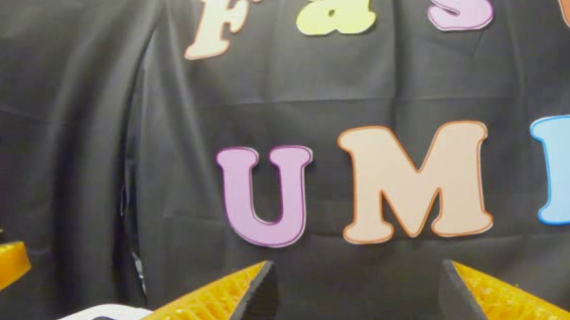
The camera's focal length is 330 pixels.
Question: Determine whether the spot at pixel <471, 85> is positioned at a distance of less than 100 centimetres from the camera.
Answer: yes

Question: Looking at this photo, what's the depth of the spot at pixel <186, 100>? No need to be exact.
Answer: roughly 91 centimetres

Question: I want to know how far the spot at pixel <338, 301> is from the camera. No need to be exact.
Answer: roughly 76 centimetres

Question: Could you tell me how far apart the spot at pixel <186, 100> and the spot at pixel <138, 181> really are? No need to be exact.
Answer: roughly 30 centimetres

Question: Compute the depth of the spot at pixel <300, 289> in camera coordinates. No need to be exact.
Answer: roughly 80 centimetres

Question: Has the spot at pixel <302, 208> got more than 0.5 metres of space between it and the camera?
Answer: yes

